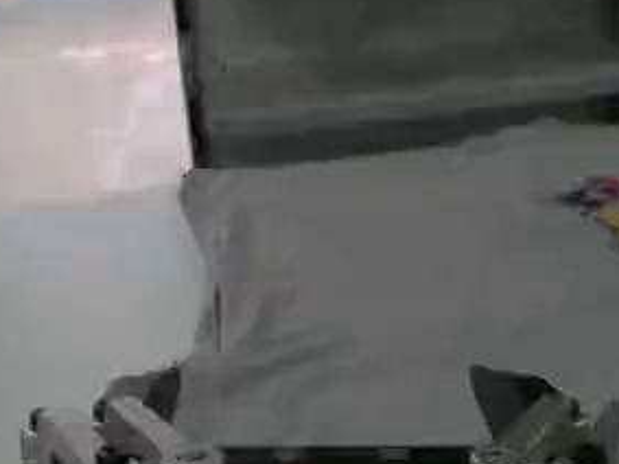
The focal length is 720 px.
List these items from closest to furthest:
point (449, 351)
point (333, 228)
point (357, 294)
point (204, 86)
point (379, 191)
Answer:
1. point (449, 351)
2. point (357, 294)
3. point (333, 228)
4. point (379, 191)
5. point (204, 86)

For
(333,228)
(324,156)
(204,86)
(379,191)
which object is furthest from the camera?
(324,156)

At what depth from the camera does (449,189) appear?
0.572m

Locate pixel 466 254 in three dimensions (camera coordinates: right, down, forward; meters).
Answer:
(0.098, 0.014, 0.456)

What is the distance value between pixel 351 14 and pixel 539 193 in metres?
1.063

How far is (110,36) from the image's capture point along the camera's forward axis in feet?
5.391

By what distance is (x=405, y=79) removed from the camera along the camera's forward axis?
4.336 feet

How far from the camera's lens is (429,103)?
120.8 centimetres

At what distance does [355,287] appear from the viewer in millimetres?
426

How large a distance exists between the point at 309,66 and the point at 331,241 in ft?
3.421

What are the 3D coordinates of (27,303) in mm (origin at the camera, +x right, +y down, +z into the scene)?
(-175, 44, 442)

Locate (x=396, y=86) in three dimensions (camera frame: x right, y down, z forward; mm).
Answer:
(154, -258, 1275)

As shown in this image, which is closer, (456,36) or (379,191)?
(379,191)

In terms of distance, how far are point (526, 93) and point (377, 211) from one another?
792 mm

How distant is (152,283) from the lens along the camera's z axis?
45.6 cm

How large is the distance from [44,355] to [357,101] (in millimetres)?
894

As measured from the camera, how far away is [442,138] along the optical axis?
1.614 m

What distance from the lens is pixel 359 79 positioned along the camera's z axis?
1.347 metres

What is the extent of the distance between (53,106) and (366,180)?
1.293 m

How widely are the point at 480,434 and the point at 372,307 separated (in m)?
0.118

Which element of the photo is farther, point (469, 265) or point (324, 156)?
point (324, 156)

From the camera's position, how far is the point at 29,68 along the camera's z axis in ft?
5.445

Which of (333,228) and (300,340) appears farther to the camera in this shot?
(333,228)
